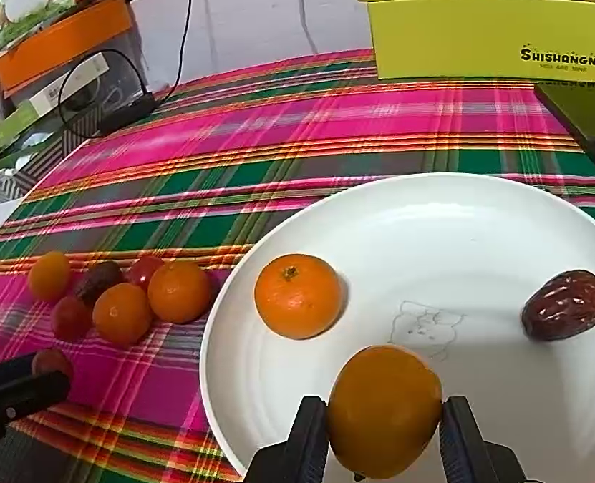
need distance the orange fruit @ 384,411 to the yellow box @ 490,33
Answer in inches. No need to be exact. roughly 17 inches
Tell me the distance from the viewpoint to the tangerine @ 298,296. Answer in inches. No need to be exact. Somewhere near 7 inches.
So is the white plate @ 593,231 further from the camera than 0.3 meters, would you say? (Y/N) N
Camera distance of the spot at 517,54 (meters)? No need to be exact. It's roughly 0.40 meters from the lens.
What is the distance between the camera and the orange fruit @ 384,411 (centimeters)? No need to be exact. Approximately 10 centimeters.
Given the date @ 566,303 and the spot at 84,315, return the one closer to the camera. It looks like the date @ 566,303 is nearer.
